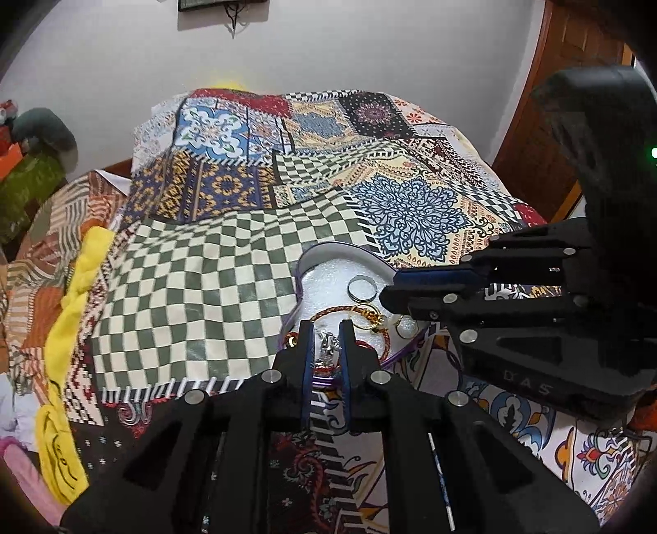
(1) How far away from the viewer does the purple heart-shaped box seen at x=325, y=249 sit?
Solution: 7.4 inches
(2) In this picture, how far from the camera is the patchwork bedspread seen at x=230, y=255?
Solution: 8.0 inches
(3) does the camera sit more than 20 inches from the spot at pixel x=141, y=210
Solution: no
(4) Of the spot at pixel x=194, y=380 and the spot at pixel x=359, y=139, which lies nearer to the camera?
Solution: the spot at pixel x=194, y=380
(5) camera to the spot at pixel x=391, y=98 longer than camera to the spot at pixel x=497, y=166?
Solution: no
